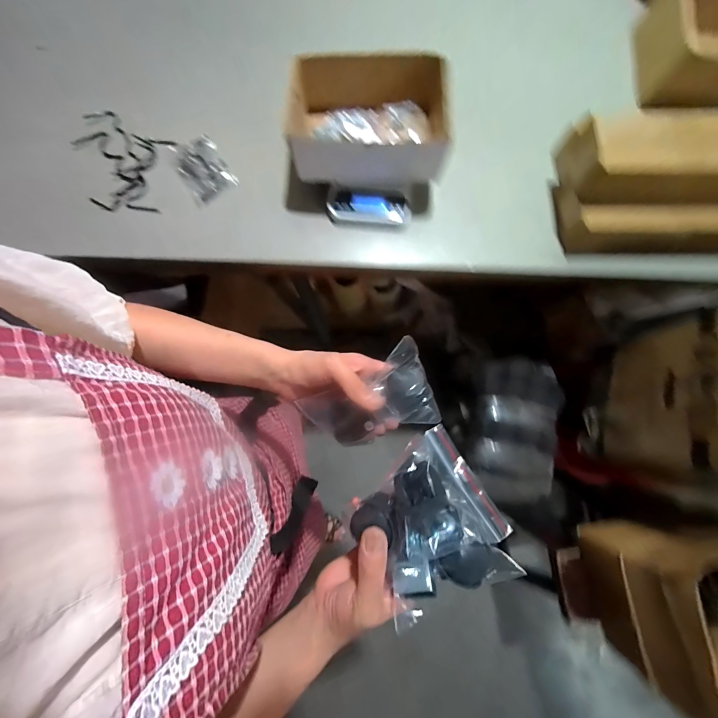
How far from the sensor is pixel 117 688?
5.92 inches

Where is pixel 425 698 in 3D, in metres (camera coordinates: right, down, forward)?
(0.256, 1.313, 1.203)

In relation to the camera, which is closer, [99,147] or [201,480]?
[201,480]

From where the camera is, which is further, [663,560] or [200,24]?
[200,24]

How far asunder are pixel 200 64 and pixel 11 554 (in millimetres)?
1345

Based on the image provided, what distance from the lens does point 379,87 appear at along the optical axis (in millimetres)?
535

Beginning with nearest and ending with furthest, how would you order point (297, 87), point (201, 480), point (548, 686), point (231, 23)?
point (201, 480) → point (297, 87) → point (231, 23) → point (548, 686)

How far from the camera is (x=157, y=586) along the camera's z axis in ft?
0.579

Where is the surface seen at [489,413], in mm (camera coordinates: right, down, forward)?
(323, 134, 770)

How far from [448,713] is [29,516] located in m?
1.689

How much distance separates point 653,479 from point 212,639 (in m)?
1.326

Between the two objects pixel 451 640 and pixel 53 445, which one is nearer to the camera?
pixel 53 445

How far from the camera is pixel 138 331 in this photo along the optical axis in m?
0.327

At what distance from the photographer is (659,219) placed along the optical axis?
481 millimetres

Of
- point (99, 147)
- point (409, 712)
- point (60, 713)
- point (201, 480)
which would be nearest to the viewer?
point (60, 713)

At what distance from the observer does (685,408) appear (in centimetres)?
57.8

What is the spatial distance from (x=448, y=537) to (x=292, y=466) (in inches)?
16.08

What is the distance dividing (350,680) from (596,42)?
235.9 centimetres

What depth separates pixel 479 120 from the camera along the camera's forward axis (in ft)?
3.357

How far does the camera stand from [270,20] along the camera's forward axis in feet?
2.676

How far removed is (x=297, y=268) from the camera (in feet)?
1.871

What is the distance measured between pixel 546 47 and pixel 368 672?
2.315m

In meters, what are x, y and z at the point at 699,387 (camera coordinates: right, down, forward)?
(0.611, 0.051, 0.557)
